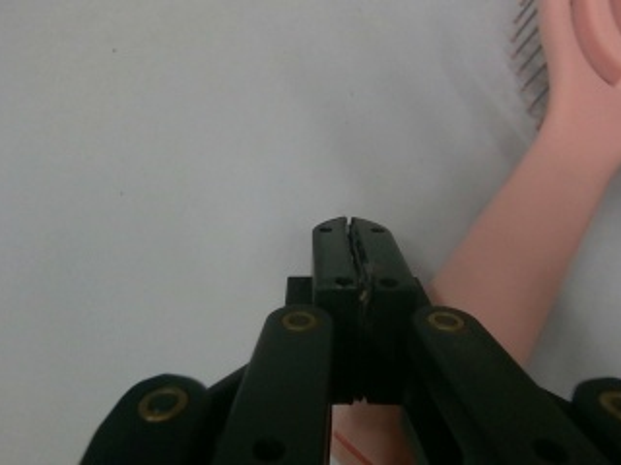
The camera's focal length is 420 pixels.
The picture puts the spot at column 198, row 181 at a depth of thirteen centimetres.
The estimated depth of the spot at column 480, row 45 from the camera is fourteen centimetres.
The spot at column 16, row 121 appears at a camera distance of fourteen centimetres.
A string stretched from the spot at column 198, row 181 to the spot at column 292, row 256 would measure four centimetres.
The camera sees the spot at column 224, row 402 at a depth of six centimetres.
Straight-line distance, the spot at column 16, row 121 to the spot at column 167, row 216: seven centimetres.
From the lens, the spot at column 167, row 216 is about thirteen centimetres away.
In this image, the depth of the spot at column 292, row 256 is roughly twelve centimetres.
